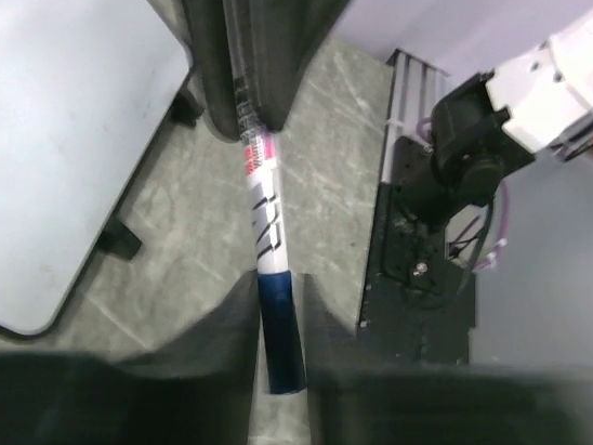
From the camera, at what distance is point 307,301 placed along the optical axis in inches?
4.37

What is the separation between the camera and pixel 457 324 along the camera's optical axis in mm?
404

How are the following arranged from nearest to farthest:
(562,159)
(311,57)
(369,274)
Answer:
(311,57) < (369,274) < (562,159)

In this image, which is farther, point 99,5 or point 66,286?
point 99,5

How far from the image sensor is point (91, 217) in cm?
29.4

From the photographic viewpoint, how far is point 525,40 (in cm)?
58.8

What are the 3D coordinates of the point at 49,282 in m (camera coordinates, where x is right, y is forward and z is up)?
(-0.154, 0.261, -0.037)

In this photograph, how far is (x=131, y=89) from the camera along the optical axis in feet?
1.125

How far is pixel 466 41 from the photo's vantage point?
1.984ft

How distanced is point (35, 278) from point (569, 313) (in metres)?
0.527

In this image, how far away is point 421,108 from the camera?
0.574 m

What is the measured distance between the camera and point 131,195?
348 millimetres

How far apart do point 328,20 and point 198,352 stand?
11.8 centimetres

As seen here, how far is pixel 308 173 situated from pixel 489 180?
17.1 centimetres

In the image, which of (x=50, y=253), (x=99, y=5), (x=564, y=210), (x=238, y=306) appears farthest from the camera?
(x=564, y=210)

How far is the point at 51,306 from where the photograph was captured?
25.9 cm

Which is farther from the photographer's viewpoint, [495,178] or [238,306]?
[495,178]

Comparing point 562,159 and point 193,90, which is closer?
point 193,90

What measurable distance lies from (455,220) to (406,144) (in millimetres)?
108

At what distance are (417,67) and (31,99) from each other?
521mm

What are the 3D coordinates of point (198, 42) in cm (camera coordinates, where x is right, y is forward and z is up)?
(-2.8, 12.2, 5.1)

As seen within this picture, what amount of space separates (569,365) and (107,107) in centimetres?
50.4

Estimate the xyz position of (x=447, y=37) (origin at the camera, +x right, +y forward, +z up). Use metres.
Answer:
(0.215, 0.604, 0.264)
